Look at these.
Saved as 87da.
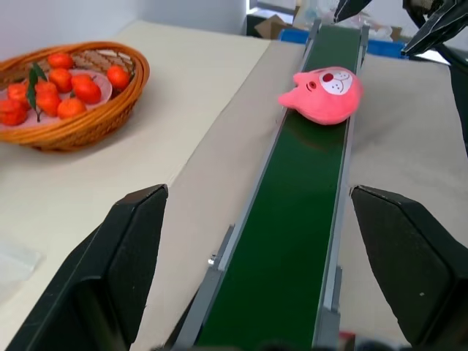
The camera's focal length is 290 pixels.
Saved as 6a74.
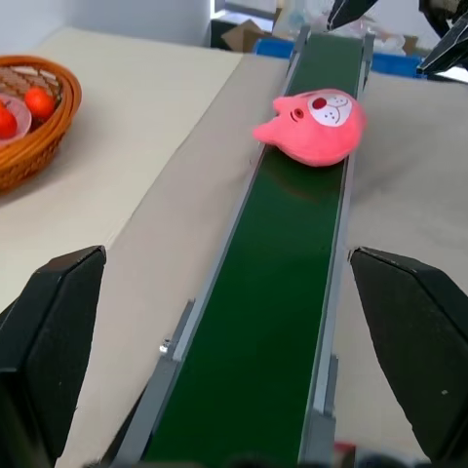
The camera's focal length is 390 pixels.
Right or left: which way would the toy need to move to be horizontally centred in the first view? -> left
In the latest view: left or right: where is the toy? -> right
